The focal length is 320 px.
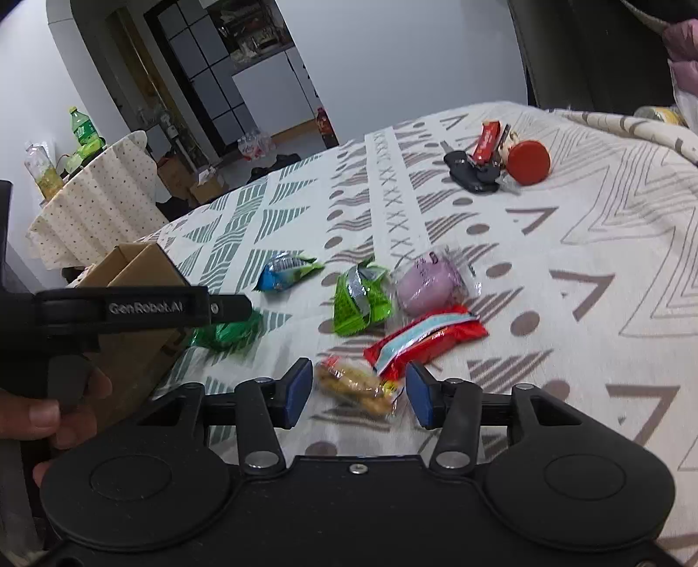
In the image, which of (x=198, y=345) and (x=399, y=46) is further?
(x=399, y=46)

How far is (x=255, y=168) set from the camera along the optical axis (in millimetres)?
1869

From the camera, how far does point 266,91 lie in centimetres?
220.6

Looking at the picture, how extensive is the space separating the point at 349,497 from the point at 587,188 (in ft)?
0.890

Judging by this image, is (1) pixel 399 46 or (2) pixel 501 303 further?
(1) pixel 399 46

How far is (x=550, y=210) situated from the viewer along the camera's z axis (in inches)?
8.62

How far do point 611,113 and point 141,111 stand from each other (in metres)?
3.420

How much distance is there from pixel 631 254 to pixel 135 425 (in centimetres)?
25.6

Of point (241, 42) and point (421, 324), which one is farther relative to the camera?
point (241, 42)

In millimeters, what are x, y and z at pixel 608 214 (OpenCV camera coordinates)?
(184, -53, 182)

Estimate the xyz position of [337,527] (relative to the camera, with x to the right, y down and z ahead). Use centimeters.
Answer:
(-0.3, 3.8, 4.1)

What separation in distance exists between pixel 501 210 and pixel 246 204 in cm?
38.5

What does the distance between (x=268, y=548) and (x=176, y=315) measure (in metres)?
0.125

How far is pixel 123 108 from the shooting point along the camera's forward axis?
2095 mm

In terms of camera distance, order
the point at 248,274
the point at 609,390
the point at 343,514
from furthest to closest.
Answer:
the point at 248,274
the point at 609,390
the point at 343,514

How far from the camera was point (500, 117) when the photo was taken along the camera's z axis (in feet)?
1.145

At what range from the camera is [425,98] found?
1.222 m

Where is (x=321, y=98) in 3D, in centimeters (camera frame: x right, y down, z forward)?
(-15.3, -81.2, 123.5)

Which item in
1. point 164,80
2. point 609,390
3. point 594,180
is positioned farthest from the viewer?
point 164,80

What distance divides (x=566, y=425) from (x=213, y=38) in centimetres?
348.2

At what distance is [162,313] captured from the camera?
5.05 inches

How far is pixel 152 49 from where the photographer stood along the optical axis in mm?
2090

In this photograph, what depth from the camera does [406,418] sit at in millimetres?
158
